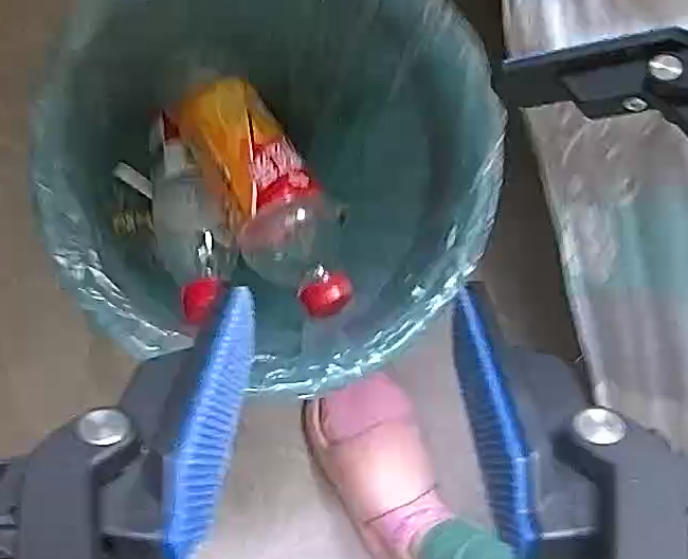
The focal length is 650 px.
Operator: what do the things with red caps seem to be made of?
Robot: they seem to be made of clear plastic.
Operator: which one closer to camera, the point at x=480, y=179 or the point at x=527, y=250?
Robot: the point at x=480, y=179
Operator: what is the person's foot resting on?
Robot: it's resting on a plain, greyish-brown floor.
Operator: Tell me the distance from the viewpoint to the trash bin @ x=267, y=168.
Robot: 0.387 m
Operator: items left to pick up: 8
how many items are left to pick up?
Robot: there are 8 items left to pick up.
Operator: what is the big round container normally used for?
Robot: it's normally used for holding trash.
